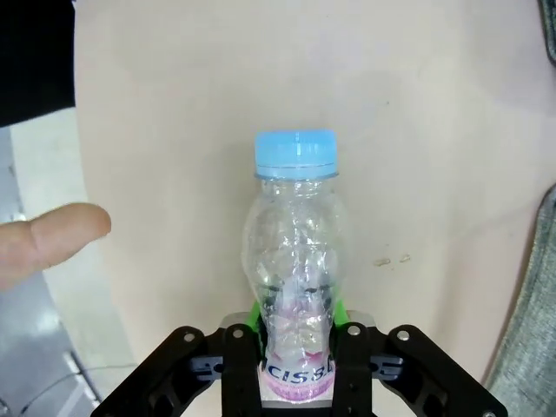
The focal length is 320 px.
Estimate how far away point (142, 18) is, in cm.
13.0
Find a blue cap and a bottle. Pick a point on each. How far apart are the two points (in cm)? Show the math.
Blue cap: at (288, 154), depth ≈ 10.5 cm
Bottle: at (292, 254), depth ≈ 10.7 cm
Difference across the image ≈ 3.4 cm
Depth difference = 10.7 - 10.5 = 0.2 cm
Straight-line distance = √(difference across the image² + depth difference²) = √(3.4² + 0.2²) = 3.4 cm
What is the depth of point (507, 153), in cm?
14.7
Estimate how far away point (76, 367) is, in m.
1.401
